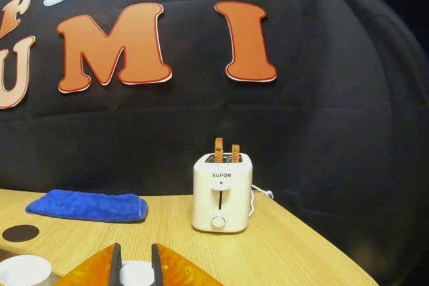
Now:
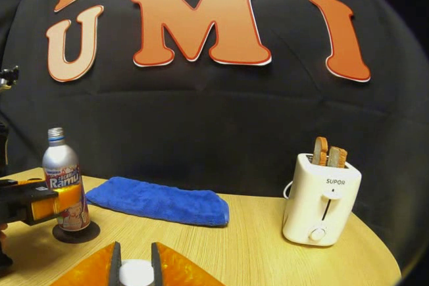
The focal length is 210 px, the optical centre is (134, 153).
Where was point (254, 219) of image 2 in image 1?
[170, 214]
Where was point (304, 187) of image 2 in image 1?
[197, 182]
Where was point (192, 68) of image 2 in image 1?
[106, 91]
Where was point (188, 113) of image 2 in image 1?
[105, 130]
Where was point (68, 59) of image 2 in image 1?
[6, 87]
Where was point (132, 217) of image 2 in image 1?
[65, 220]
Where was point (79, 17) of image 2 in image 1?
[15, 47]
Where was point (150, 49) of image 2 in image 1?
[71, 76]
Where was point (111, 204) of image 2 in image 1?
[48, 211]
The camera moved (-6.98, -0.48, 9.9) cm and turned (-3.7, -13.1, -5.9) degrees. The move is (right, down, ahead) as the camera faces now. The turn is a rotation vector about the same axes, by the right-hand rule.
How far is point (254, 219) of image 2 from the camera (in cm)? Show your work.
Match in image 1: (170, 214)
Lens distortion: too large to triangulate
Estimated depth ~ 36.5 cm
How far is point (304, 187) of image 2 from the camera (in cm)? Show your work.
Match in image 1: (197, 182)
Lens distortion: too large to triangulate
Estimated depth ~ 24.1 cm
